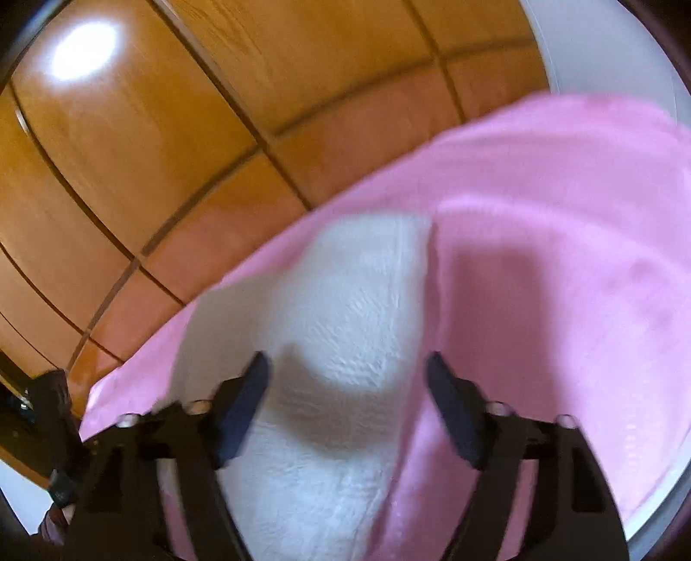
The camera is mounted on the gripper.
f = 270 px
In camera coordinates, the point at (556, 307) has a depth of 13.7 cm.
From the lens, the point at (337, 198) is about 51.3 cm away.
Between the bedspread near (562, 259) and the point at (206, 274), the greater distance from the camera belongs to the point at (206, 274).
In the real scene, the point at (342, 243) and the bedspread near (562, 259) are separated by 17.8 cm, point to point.
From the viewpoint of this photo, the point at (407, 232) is 19.3 cm away.
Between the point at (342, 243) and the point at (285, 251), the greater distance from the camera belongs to the point at (285, 251).
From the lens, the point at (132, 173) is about 37.3 cm away.
